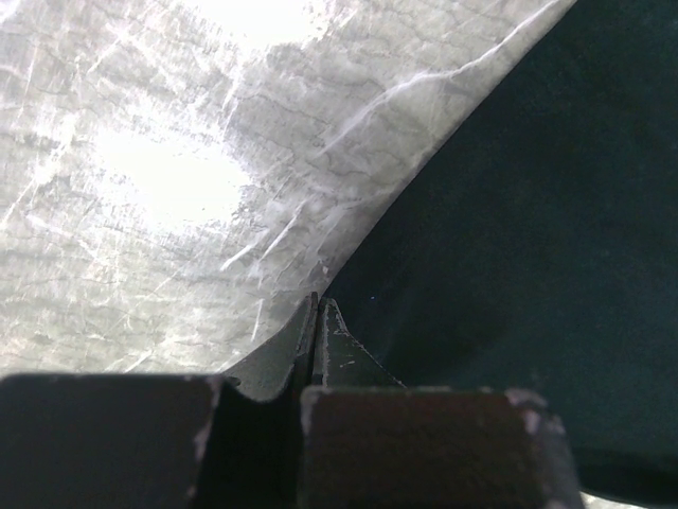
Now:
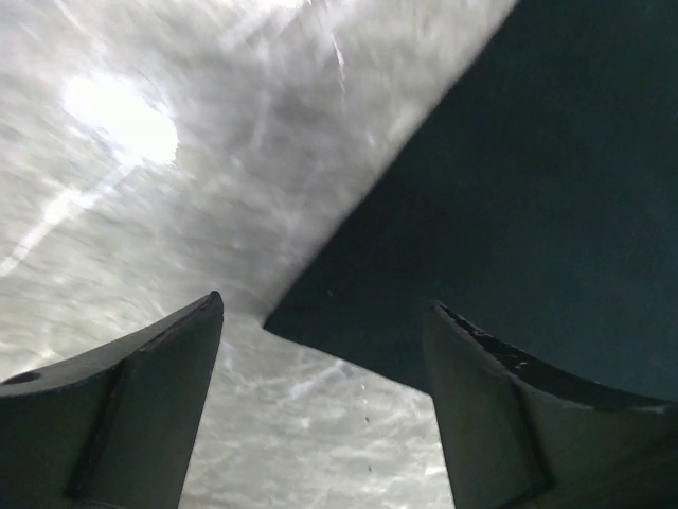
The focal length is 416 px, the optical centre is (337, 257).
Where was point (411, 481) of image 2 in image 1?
out of view
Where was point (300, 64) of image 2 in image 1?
[289, 276]
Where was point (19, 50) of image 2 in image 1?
[53, 281]
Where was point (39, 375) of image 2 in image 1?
on the gripper
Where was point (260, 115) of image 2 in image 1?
[255, 316]
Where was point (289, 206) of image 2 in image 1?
hidden
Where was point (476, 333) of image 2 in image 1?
on the gripper
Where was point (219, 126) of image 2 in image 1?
[219, 326]
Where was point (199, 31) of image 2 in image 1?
[200, 258]
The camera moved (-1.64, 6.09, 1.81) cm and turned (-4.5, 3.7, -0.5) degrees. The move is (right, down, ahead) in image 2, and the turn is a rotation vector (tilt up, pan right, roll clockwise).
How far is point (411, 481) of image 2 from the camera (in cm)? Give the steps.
Same point in image 1: out of view, so can't triangulate
Depth ≈ 26.4 cm
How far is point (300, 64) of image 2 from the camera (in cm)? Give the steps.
Same point in image 1: (289, 276)
Lens distortion: small
Corrected for the turn = (289, 276) rotated by (4.5, -3.7, 0.5) degrees = (262, 243)
Parallax in y = 243 − 64 = 179 px
Pixels from centre = 243 − 257 = -14 px
Depth = (focal length × move down − pixels from centre × move ahead) / parallax = (416 × 6.09 − (-14) × 1.81) / 179 = (2533.44 − (-25.34)) / 179 = 2558.78 / 179 = 14.3 cm
